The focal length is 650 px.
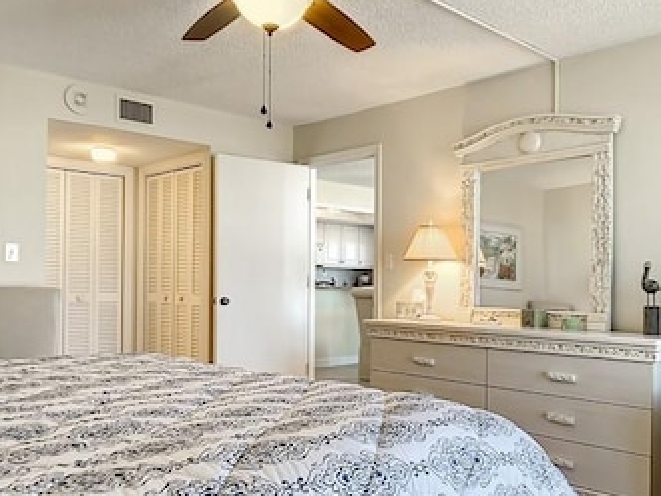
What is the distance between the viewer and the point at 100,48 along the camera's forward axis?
3859 millimetres

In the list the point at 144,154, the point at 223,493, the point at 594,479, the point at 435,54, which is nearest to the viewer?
the point at 223,493

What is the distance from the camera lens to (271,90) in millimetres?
4623

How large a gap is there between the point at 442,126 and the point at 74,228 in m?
3.32

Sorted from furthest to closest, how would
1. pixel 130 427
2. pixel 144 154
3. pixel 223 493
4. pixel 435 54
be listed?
pixel 144 154 > pixel 435 54 > pixel 130 427 > pixel 223 493

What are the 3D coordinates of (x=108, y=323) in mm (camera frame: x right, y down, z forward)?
(-1923, 669, 5875)

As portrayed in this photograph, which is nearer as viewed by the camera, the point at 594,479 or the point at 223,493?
the point at 223,493

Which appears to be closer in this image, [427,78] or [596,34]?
[596,34]

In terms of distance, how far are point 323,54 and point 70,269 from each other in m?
3.16

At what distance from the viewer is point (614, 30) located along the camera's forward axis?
332 cm

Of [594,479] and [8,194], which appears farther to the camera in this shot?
[8,194]

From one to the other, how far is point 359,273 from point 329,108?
4.23m

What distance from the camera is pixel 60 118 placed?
4401 millimetres

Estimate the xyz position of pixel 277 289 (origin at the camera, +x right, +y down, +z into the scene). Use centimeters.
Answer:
(-39, 33, 510)

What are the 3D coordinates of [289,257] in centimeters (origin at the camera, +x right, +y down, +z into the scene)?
(-30, 8, 517)

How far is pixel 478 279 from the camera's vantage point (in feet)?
13.7

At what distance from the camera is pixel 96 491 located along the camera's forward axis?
107 cm

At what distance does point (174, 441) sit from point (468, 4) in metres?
2.53

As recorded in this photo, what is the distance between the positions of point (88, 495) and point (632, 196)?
3.23 meters

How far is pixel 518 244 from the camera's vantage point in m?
3.96

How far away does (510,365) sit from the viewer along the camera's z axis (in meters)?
3.46

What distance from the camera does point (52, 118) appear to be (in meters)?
4.39

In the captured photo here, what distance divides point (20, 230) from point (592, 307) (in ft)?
11.5
